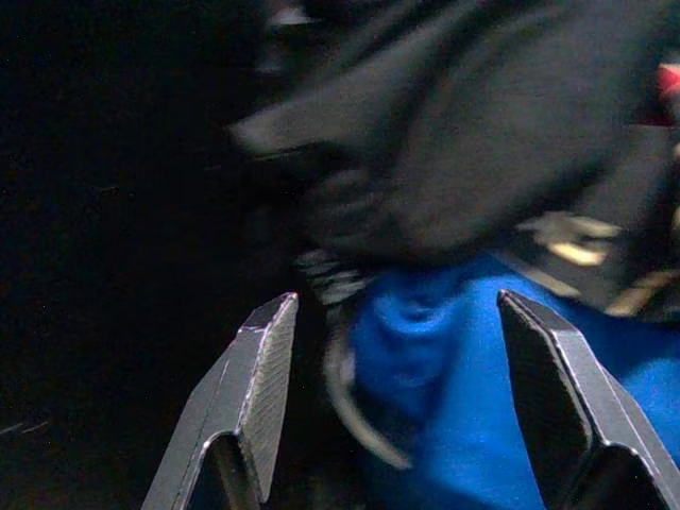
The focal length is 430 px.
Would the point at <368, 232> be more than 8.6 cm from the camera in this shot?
Yes
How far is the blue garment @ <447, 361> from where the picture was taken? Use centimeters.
I'd say 18.1 cm.
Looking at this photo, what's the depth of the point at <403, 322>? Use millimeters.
Approximately 187 mm.
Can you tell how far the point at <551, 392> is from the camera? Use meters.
Depth: 0.081 m.
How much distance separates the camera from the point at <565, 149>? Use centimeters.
16.3 cm or so.
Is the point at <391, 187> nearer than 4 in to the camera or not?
No
